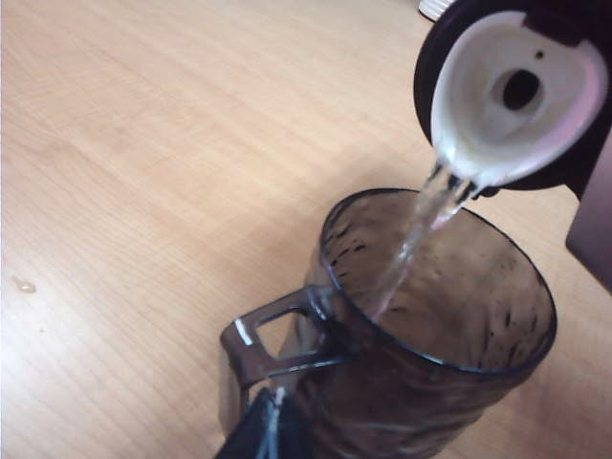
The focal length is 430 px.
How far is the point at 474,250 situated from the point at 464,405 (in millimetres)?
61

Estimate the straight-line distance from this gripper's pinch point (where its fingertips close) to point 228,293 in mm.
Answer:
59

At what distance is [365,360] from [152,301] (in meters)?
0.133

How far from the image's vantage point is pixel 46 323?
0.189 m

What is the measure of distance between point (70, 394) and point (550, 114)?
192 millimetres

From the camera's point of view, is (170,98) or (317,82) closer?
(170,98)

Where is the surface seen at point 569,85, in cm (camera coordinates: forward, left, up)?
(10.9, -6.5, 3.7)

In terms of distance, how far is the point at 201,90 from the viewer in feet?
1.243

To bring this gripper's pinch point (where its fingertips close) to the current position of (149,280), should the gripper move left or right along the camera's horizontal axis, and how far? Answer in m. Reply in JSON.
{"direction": "left", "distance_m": 0.063}

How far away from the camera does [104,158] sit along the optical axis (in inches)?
10.99

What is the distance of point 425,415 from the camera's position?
0.400 ft

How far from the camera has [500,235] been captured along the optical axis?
0.154 metres

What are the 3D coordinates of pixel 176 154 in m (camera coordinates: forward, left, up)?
(0.302, 0.095, 0.054)

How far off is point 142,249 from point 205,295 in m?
0.045

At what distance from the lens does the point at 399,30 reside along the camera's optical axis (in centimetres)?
69.0

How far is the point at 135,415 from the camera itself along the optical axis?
6.73 inches

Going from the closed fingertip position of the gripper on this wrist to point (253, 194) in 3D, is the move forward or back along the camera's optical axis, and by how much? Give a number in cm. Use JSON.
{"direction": "forward", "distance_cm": 7.4}

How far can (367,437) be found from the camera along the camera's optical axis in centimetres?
13.3

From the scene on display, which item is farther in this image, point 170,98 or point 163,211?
point 170,98

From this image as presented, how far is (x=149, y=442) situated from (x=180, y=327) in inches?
2.06

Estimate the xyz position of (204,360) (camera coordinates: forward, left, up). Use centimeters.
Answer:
(19.5, 4.9, -5.8)

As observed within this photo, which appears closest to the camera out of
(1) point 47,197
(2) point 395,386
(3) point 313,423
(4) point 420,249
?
(2) point 395,386

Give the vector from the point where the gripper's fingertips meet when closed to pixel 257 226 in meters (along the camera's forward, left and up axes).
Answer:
(0.051, 0.015, 0.088)

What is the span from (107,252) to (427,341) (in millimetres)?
165

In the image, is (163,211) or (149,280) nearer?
(149,280)

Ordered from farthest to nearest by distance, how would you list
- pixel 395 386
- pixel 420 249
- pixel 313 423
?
pixel 420 249, pixel 313 423, pixel 395 386

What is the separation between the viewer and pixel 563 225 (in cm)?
36.8
